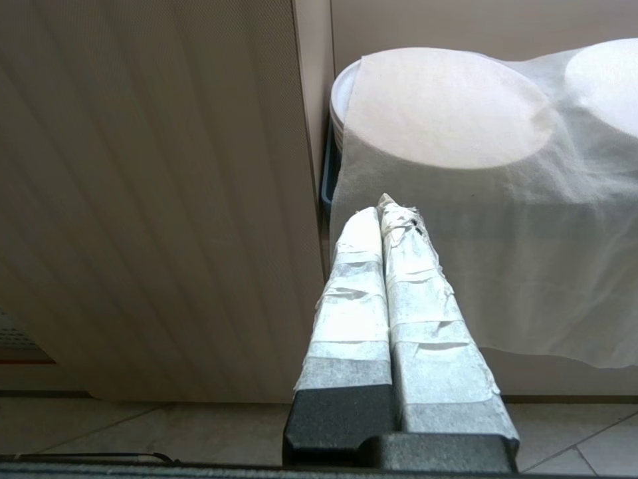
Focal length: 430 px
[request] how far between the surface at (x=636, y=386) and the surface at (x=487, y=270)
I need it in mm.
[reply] 408 mm
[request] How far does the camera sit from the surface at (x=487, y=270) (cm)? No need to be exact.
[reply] 44 cm
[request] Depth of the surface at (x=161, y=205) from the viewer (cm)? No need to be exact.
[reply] 40 cm
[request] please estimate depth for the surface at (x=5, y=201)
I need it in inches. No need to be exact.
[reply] 16 in
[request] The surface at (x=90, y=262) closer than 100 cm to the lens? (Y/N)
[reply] Y
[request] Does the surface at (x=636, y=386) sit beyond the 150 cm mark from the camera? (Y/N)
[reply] N
